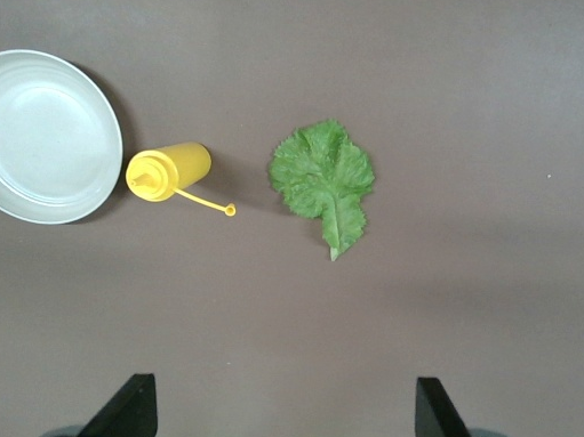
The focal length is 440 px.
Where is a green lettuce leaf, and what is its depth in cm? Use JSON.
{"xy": [322, 174], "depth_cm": 52.4}
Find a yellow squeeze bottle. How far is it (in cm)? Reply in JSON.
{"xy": [158, 174], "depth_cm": 39.4}
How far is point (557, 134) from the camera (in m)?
0.530
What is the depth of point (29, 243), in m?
0.564
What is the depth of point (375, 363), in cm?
61.1
